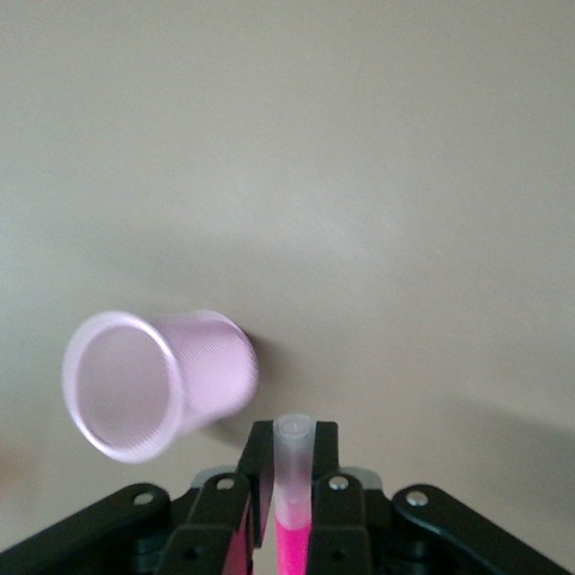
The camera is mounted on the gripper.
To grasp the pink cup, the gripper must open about 3.2 inches.
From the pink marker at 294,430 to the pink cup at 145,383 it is 9.8 inches.
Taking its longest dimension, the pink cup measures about 5.3 inches.
